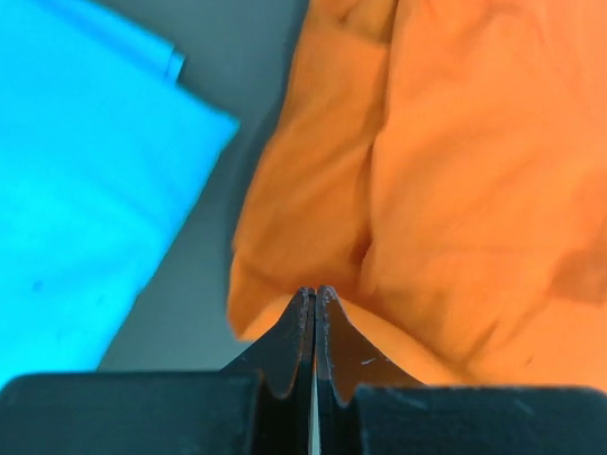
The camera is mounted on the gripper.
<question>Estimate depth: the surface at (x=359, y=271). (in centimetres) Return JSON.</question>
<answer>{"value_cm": 24.0}</answer>
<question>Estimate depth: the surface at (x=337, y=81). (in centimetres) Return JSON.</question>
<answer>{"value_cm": 22.2}</answer>
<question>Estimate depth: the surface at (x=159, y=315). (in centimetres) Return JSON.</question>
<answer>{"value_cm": 24.3}</answer>
